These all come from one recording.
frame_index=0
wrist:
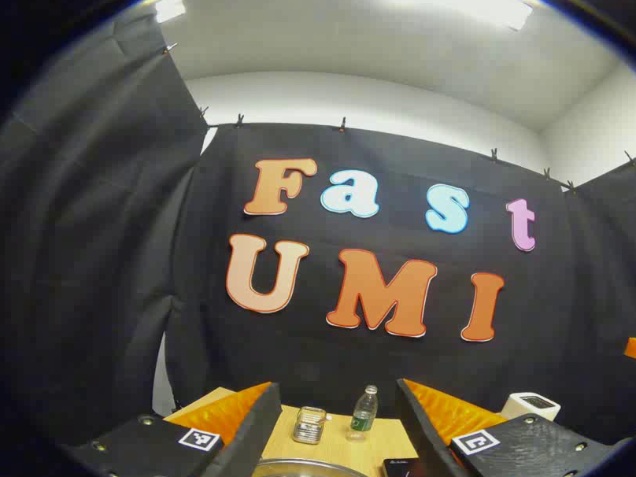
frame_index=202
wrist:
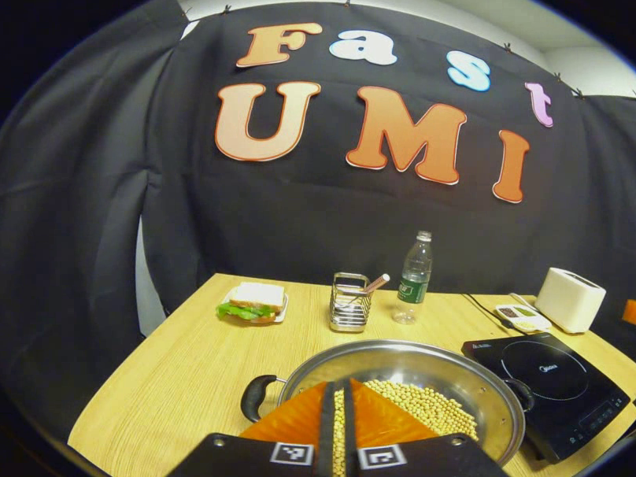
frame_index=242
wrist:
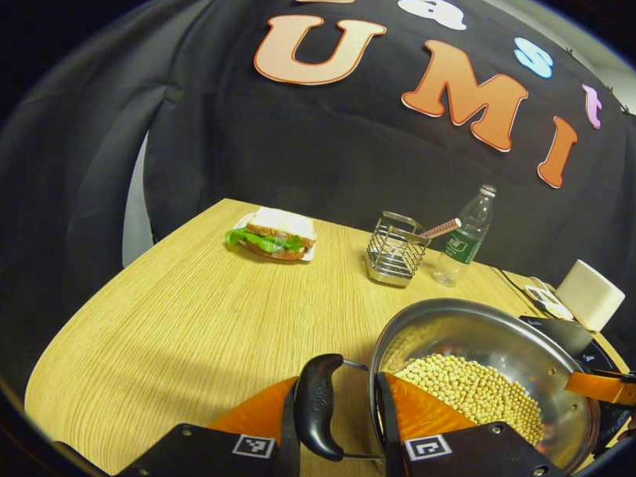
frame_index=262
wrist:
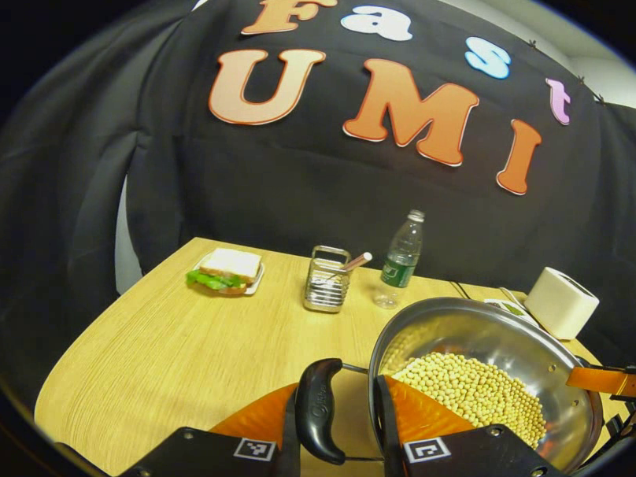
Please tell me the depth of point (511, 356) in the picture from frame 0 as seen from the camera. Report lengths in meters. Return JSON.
{"value_m": 0.713}
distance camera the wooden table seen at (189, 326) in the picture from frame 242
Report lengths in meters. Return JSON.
{"value_m": 0.200}
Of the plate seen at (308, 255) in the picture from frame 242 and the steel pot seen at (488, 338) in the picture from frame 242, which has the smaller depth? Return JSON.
{"value": "steel pot"}
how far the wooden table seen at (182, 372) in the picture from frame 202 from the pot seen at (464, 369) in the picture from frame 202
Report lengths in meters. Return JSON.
{"value_m": 0.394}
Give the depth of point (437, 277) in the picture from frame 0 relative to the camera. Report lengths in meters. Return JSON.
{"value_m": 0.861}
